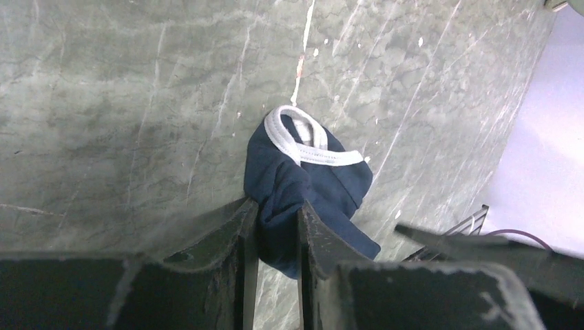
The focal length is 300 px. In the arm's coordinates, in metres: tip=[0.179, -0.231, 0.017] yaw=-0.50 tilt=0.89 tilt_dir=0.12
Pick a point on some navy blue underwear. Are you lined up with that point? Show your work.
Navy blue underwear: pixel (314, 174)
Going straight down, the gripper lands at: (265, 194)
Error right in the image ~ 0.024 m
Error up in the image ~ 0.008 m
Image right, in the arm's axes = (cos(yaw), sin(yaw)) = (cos(-0.50), sin(-0.50)) = (0.878, -0.479)
Image up, in the arm's axes = (-sin(yaw), cos(yaw)) = (0.479, 0.878)
Move = error right * image right + error up * image up = 0.024 * (0.878, -0.479) + 0.008 * (0.479, 0.878) = (0.025, -0.004) m
Target = tip + move = (0.179, -0.231) + (0.025, -0.004) = (0.204, -0.235) m
Distance to move = sqrt(0.025**2 + (-0.004)**2) = 0.025 m
Lined up (within 0.02 m)? 0.025 >= 0.02, so no
